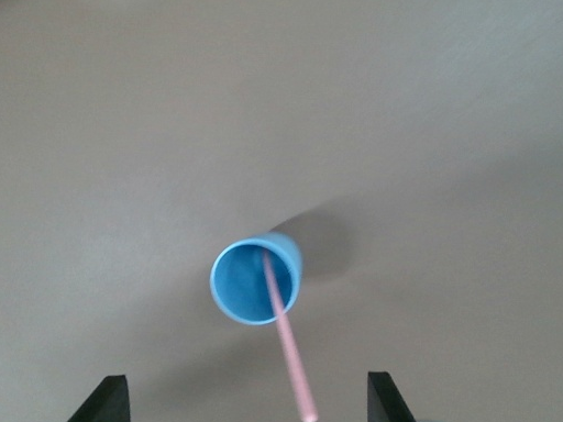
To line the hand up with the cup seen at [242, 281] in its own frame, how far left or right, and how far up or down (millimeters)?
left 23 mm / down 29 mm
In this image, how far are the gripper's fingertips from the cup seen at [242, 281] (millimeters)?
283 mm
